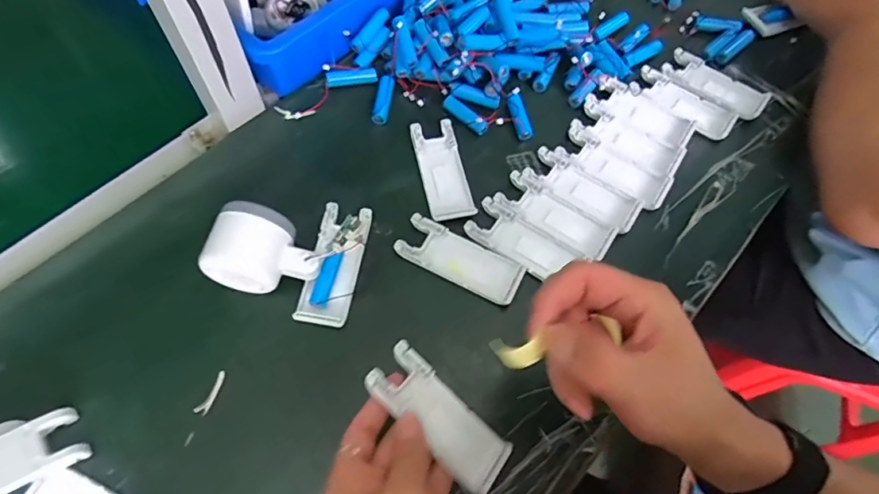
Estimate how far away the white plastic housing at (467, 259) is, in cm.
40.7
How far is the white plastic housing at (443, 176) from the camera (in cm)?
44.6
